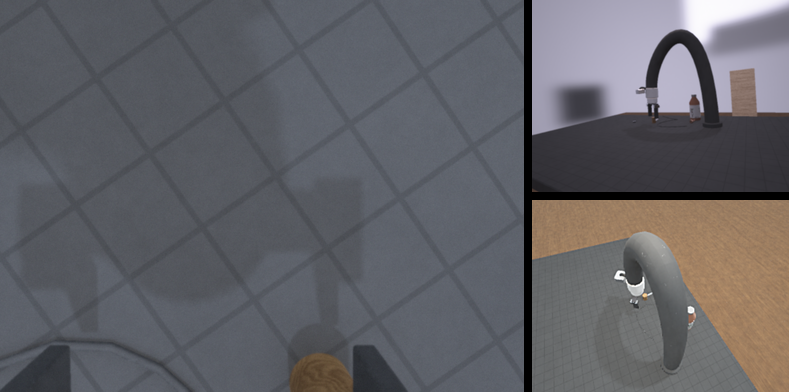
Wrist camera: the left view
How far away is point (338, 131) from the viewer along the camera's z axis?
17.9cm

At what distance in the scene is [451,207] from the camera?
0.184 meters

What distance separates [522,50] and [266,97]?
0.099 meters

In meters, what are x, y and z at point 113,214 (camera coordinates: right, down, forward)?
(-0.056, 0.007, 0.174)

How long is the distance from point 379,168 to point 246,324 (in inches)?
3.08

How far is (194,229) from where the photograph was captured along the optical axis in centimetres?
17.7

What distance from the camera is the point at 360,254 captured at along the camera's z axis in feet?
0.597

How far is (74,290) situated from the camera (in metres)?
0.174

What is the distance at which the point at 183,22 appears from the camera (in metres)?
0.173

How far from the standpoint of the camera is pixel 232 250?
0.178 m

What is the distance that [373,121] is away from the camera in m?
0.180

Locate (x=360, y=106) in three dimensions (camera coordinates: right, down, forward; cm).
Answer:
(3.7, -3.4, 18.0)

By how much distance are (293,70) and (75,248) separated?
0.106 m

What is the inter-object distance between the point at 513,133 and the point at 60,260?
0.178 metres

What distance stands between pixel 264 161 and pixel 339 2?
6.6 centimetres

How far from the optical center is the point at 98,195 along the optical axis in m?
0.173

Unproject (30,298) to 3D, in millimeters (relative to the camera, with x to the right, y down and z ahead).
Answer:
(-87, 38, 173)
